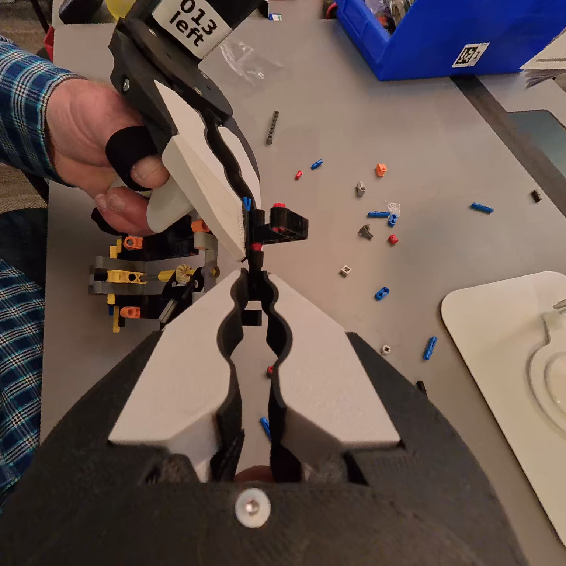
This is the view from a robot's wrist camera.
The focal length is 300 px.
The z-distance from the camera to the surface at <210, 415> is 65mm.
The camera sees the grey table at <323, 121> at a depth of 419mm.
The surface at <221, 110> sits 196mm from the camera.
